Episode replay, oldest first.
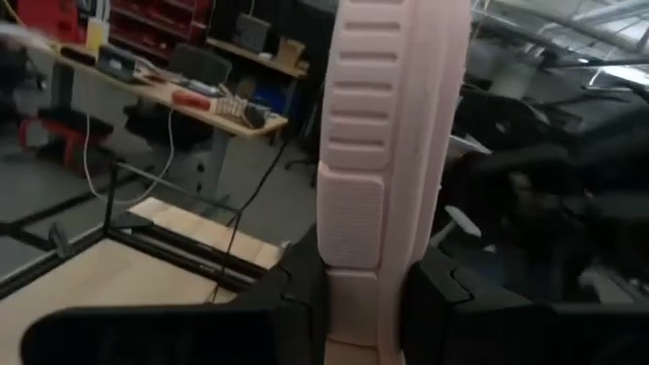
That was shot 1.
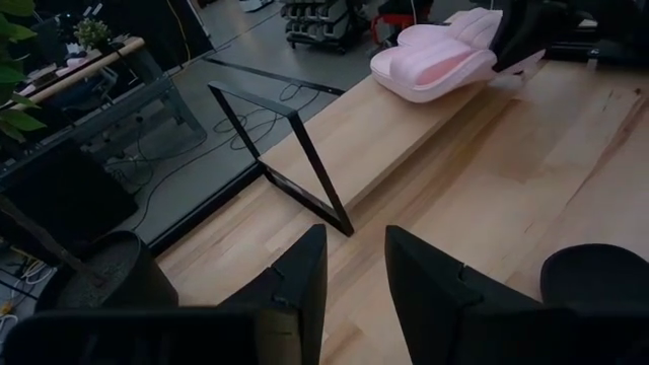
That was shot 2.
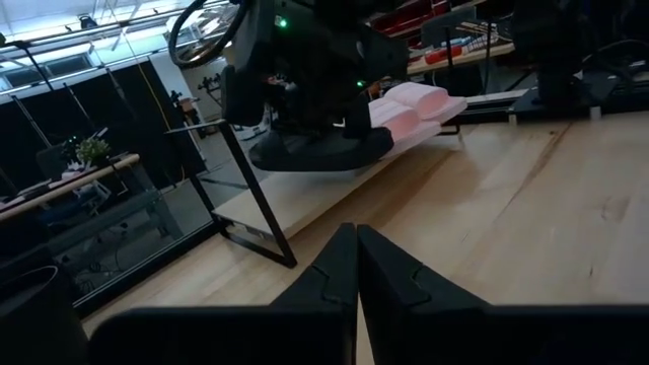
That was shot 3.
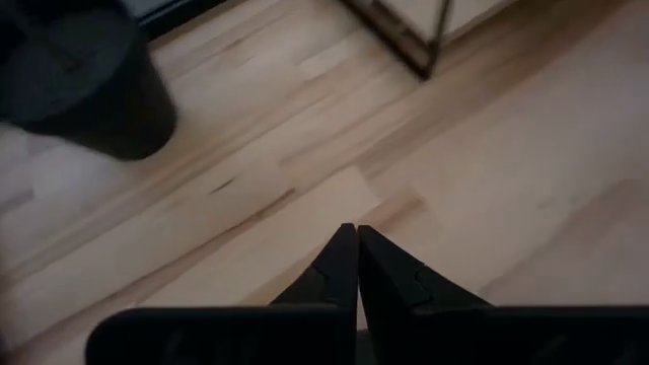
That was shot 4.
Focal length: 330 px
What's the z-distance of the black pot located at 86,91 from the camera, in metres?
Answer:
I'd say 0.21 metres.
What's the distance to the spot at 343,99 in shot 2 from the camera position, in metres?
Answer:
0.56 metres from the camera.
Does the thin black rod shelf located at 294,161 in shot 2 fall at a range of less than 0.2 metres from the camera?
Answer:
no
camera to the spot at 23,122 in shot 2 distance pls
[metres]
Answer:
Somewhere near 0.29 metres.
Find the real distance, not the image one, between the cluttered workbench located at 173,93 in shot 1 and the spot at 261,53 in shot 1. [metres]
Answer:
It's about 2.51 metres.
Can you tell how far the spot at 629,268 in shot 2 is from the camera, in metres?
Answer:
Roughly 0.25 metres from the viewpoint.
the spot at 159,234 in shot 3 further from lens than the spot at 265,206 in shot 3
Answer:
yes
